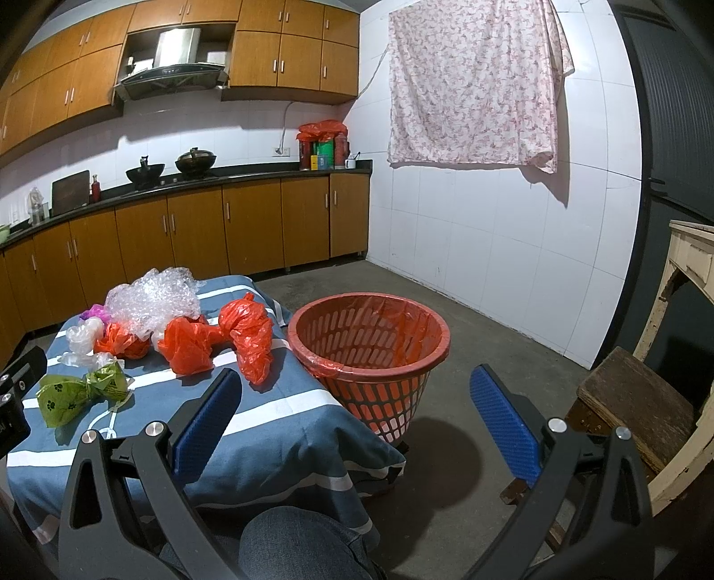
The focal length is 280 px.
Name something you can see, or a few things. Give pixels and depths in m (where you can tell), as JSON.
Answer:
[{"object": "red basket", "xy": [370, 338], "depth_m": 0.646}, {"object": "striped blue cloth", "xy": [285, 423], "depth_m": 0.298}, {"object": "worn wooden stool", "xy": [633, 396]}, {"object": "concrete floor", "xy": [472, 321], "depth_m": 1.364}]

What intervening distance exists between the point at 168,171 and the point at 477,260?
2065 mm

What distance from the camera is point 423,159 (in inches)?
55.55

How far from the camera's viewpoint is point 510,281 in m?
1.19

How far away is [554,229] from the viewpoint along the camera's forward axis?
94.1 centimetres

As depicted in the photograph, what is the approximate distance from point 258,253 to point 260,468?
5.379ft

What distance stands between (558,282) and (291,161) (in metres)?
1.96

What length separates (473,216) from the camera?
4.209 feet

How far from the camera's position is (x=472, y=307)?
144.1 cm

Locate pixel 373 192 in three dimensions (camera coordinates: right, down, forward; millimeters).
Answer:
(123, -749, 1885)

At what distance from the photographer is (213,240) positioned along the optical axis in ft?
5.03

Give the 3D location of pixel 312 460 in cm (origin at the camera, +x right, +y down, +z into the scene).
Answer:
(-5.2, 19.4, 27.9)

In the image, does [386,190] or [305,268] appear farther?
[305,268]

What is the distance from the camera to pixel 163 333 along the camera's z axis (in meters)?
0.37

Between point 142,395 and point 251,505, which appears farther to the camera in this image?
point 142,395

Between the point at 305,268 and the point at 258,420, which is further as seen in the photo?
the point at 305,268

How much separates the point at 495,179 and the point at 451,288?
67.7 cm

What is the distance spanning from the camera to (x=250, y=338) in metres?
0.37
